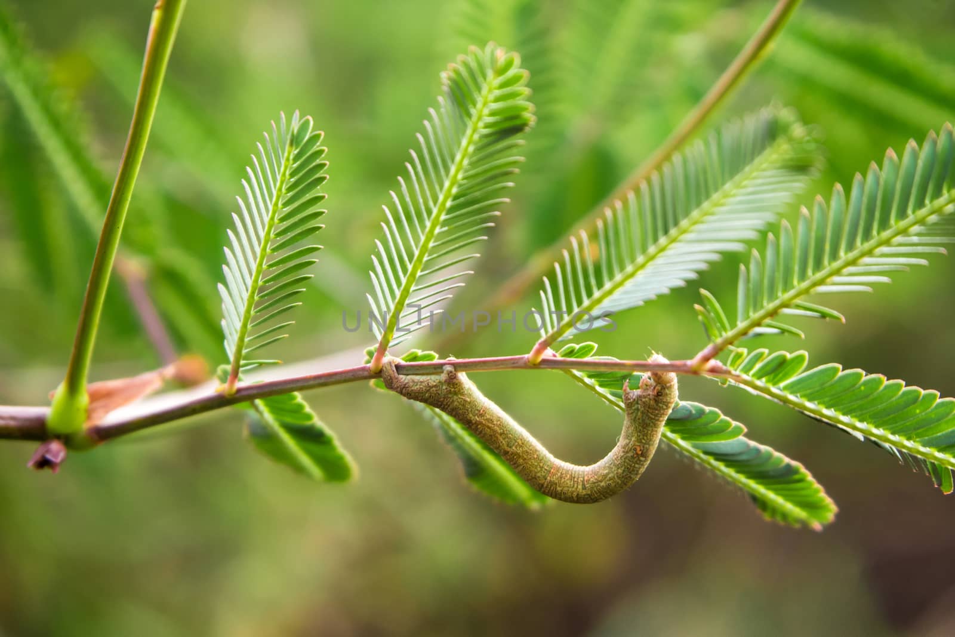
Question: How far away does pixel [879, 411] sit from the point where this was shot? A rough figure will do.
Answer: 6 centimetres

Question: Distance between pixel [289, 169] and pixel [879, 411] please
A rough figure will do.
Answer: 5 centimetres

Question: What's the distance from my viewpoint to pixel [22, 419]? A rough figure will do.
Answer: 7 centimetres

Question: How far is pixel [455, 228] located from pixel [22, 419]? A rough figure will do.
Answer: 4 centimetres

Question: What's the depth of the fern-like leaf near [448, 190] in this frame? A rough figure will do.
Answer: 7 centimetres

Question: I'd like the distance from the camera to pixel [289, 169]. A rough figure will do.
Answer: 6 centimetres

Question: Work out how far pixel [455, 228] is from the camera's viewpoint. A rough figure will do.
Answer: 7 centimetres

